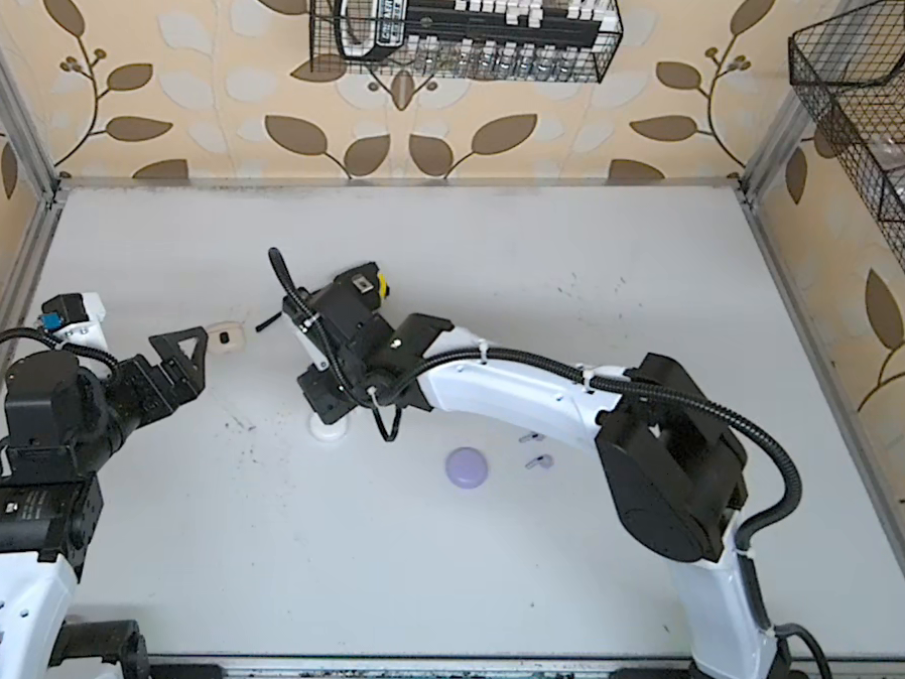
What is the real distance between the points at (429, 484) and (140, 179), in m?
0.707
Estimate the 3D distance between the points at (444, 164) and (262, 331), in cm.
43.0
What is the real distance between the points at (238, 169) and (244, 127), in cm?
9.5
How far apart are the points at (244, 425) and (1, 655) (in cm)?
49.0
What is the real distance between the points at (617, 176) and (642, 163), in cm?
4.5
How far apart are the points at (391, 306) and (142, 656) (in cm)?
54.9
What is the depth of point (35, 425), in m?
0.565
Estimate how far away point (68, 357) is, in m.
0.600
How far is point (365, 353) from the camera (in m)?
0.718
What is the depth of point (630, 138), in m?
1.191
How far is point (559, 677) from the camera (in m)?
0.780
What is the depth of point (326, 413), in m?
0.822
